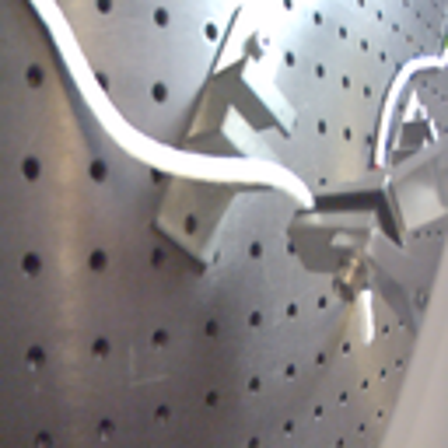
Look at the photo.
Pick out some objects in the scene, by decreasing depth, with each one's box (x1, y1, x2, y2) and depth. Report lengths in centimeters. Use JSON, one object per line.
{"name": "white cable", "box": [374, 52, 448, 168], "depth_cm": 25.3}
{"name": "gray metal bracket", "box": [154, 7, 298, 266], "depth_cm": 13.8}
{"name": "metal pegboard", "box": [0, 0, 441, 448], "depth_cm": 12.8}
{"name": "white cable", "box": [28, 0, 315, 210], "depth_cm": 11.9}

